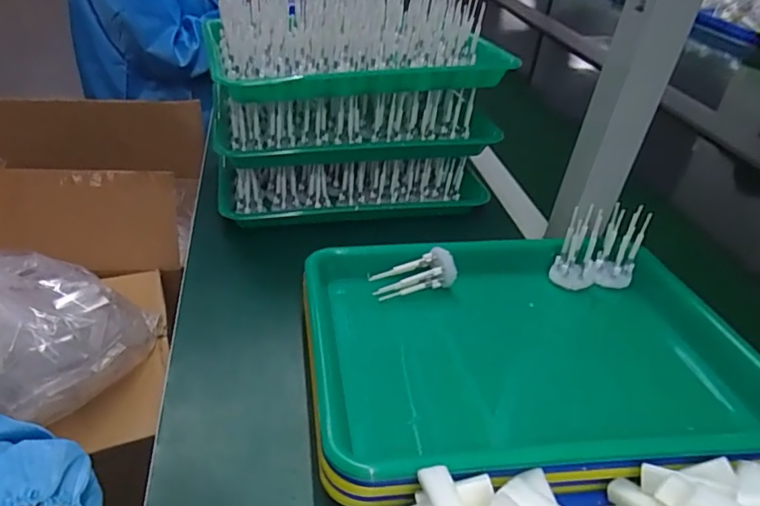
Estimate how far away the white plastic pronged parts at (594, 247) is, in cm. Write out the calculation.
Edge pixels: (550, 281), (652, 213)
Actual size ≈ 11.4 cm
Size in pixels = sqrt((652 - 550)^2 + (281 - 213)^2) = 123 px
Focal length ≈ 530 px
Distance = focal length * actual size / size in pixels = 530 * 11.4 / 123 = 49.1 cm
